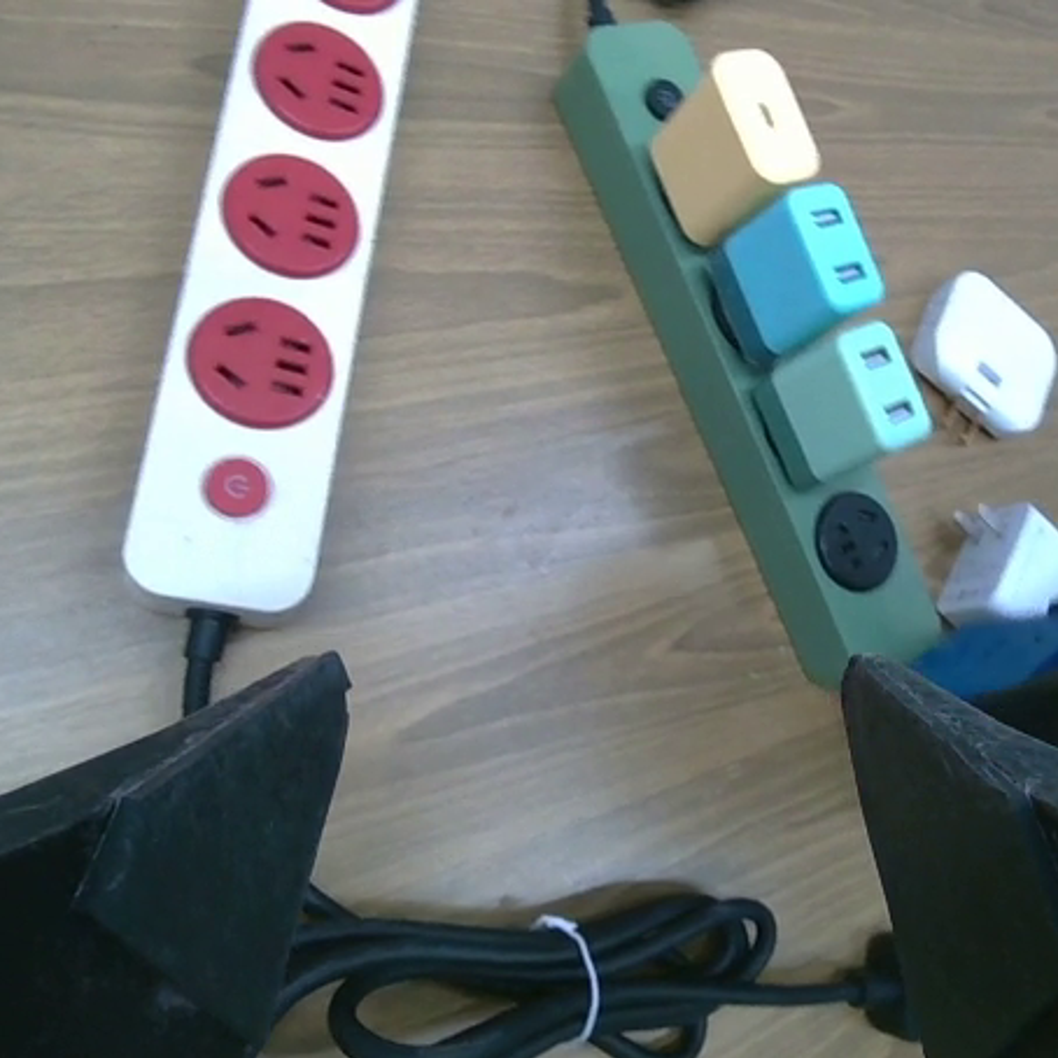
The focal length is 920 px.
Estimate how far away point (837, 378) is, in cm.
27.6
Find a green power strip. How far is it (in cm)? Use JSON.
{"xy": [835, 623], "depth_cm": 31.6}
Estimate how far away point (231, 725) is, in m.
0.109
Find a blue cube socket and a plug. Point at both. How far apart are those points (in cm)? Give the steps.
Blue cube socket: pixel (798, 269), depth: about 27.3 cm
Plug: pixel (984, 350), depth: about 39.1 cm
Difference in the image plane: about 10.2 cm
Depth difference = 39.1 - 27.3 = 11.8 cm
Straight-line distance = sqrt(difference in the image plane^2 + depth difference^2) = sqrt(10.2^2 + 11.8^2) = 15.6 cm
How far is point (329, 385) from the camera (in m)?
0.248
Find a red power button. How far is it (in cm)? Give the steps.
Pixel: (238, 488)
Edge pixels: (236, 460), (236, 518)
Apparent span = 518 - 460 = 58 px
Actual span: about 1.5 cm
Distance from the camera = focal length * actual span / apparent span = 920 * 1.5 / 58 = 23.8 cm
